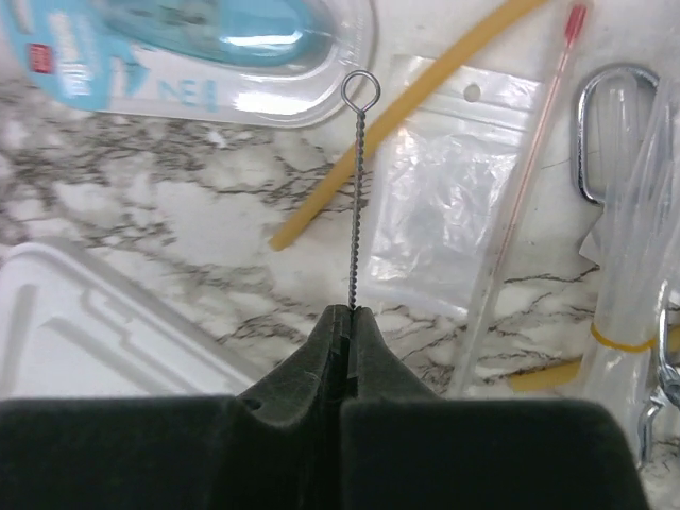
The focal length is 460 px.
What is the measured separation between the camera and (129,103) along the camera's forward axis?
0.207 meters

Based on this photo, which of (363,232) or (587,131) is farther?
(363,232)

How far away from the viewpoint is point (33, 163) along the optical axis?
238 millimetres

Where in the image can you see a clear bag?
(448, 191)

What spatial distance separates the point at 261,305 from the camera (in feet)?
0.741

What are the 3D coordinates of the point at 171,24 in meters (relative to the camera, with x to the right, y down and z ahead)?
(-0.062, -0.085, 0.173)

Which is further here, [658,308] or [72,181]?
[72,181]

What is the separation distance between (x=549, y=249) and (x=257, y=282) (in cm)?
13.0

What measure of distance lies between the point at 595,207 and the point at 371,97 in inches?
3.68

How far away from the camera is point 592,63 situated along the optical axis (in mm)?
149

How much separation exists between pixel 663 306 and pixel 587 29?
0.343ft

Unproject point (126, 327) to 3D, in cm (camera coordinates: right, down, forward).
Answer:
(-10.8, 3.7, 24.1)

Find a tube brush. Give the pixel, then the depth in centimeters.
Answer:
[359, 191], 19.0 centimeters

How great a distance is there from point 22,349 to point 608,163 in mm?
308

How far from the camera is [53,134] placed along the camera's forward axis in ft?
0.749

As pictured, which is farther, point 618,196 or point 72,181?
point 72,181

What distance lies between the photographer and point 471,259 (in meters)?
0.185

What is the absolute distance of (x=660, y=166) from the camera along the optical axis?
0.498 ft

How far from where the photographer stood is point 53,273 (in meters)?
0.241
